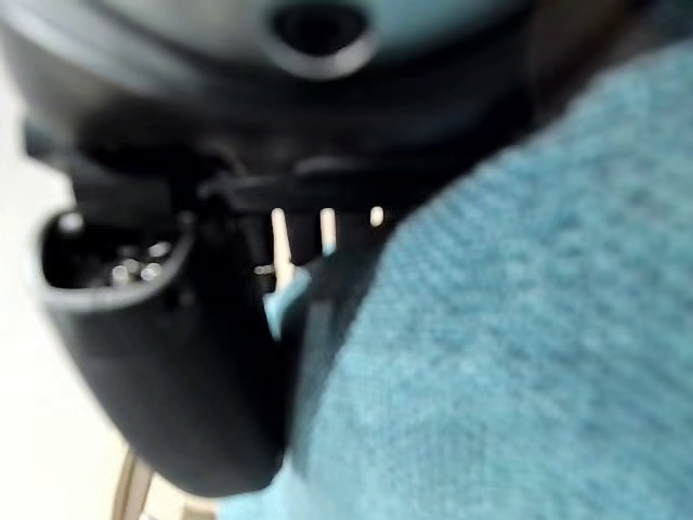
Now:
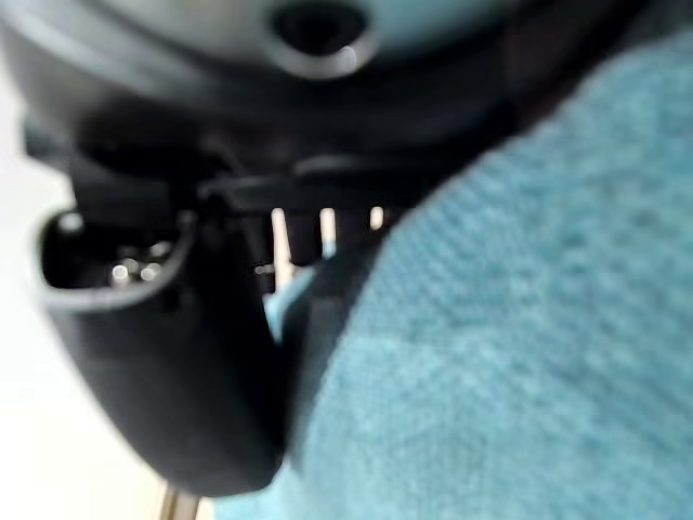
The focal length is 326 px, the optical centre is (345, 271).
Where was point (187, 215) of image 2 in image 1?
on the gripper
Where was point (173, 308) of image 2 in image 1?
on the gripper
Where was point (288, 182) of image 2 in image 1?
on the gripper
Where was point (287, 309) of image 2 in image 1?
on the gripper
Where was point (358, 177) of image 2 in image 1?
on the gripper
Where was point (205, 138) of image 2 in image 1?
on the gripper
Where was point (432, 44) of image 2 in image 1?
on the gripper
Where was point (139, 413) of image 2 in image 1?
on the gripper
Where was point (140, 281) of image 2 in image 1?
on the gripper
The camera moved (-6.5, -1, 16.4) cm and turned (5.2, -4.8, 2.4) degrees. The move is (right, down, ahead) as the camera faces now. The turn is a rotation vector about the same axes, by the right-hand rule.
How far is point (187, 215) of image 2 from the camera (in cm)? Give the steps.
In image 1: it moves with the camera, so can't triangulate
Depth: about 5.9 cm
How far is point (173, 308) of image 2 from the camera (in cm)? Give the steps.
In image 1: it moves with the camera, so can't triangulate
Depth: about 5.7 cm
